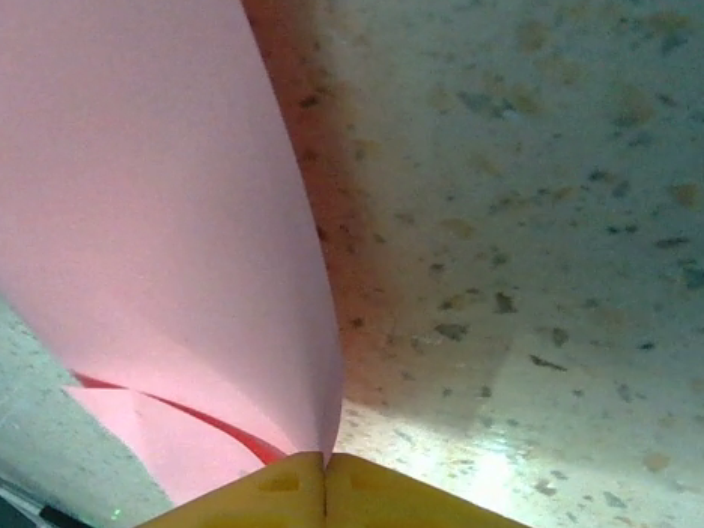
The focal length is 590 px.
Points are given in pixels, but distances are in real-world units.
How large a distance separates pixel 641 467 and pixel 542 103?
5.2 centimetres

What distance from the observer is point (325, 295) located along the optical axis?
0.266 ft

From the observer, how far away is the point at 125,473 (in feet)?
0.777

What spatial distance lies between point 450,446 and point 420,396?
0.012 metres

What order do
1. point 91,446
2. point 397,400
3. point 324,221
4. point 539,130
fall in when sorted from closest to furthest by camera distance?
1. point 539,130
2. point 324,221
3. point 397,400
4. point 91,446

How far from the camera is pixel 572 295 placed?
0.208ft

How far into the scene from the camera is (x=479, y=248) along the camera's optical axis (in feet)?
0.214

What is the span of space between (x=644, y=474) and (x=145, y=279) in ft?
0.261

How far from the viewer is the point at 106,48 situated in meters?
0.067

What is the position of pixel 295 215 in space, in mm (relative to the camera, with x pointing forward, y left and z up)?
(71, 7, 6)

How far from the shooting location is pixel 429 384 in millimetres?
87

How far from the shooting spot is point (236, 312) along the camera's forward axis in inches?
3.56

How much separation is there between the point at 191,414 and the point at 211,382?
21 mm

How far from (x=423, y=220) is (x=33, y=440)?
1.001 ft

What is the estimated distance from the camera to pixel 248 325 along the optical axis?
0.091 meters

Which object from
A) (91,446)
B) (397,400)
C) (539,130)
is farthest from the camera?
(91,446)

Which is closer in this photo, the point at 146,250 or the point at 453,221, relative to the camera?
the point at 453,221

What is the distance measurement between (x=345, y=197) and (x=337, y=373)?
33mm

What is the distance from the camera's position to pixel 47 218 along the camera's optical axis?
10.0 cm

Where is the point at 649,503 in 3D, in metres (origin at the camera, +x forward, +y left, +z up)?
(0.082, -0.041, -0.033)

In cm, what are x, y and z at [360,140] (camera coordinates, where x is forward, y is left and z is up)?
(6.3, -0.1, 1.3)

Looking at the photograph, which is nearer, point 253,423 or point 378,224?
point 378,224

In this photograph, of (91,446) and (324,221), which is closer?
(324,221)
